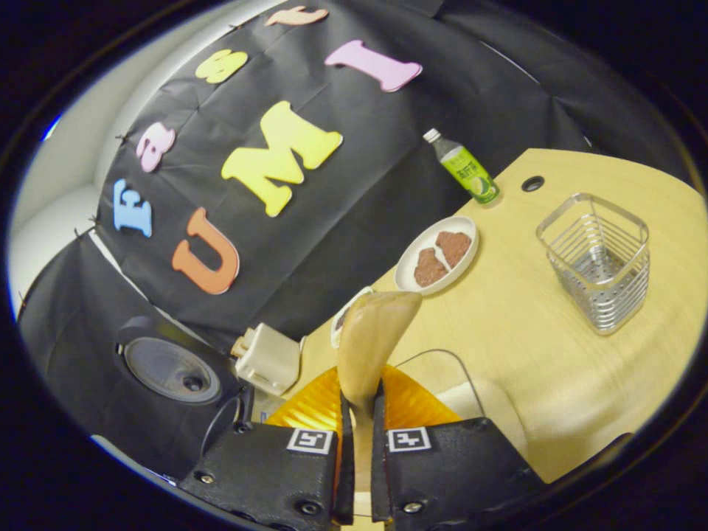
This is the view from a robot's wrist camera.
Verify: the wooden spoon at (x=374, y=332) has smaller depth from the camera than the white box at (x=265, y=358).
yes
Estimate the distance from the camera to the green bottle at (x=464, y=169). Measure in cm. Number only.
39
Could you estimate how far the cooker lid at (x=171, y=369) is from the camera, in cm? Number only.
29
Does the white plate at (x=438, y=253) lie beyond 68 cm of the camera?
no
